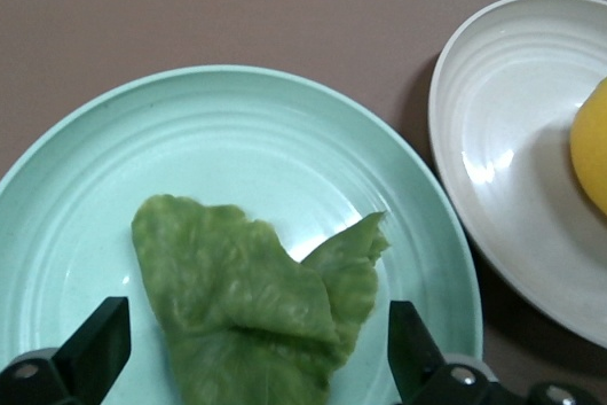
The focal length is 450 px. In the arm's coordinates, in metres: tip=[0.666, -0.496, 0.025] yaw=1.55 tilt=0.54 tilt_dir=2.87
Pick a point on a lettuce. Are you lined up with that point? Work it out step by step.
Lettuce: at (259, 326)
Going straight down, the gripper lands at: (259, 322)
Error right in the image ≈ 0.000 m
Error up in the image ≈ -0.001 m
Image right, in the arm's axes = (cos(yaw), sin(yaw)) = (cos(1.55), sin(1.55)) = (0.021, 1.000)
Image up, in the arm's axes = (-sin(yaw), cos(yaw)) = (-1.000, 0.021)
Move = error right × image right + error up × image up = 0.000 × (0.021, 1.000) + (-0.001) × (-1.000, 0.021) = (0.001, 0.000) m
New position = tip + move = (0.666, -0.496) + (0.001, 0.000) = (0.667, -0.496) m
Length of the move = √(0.001² + 0.000²) = 0.001 m
Lined up (within 0.02 m)? 0.001 < 0.02, so yes
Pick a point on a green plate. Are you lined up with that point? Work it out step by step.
Green plate: at (267, 142)
Going straight down, the gripper lands at: (259, 322)
Error right in the image ≈ 0.004 m
Error up in the image ≈ 0.083 m
Image right, in the arm's axes = (cos(yaw), sin(yaw)) = (cos(1.55), sin(1.55)) = (0.021, 1.000)
Image up, in the arm's axes = (-sin(yaw), cos(yaw)) = (-1.000, 0.021)
Move = error right × image right + error up × image up = 0.004 × (0.021, 1.000) + 0.083 × (-1.000, 0.021) = (-0.083, 0.006) m
New position = tip + move = (0.666, -0.496) + (-0.083, 0.006) = (0.583, -0.490) m
Length of the move = √((-0.083)² + 0.006²) = 0.083 m
Lined up (within 0.02 m)? 0.083 ≥ 0.02, so no
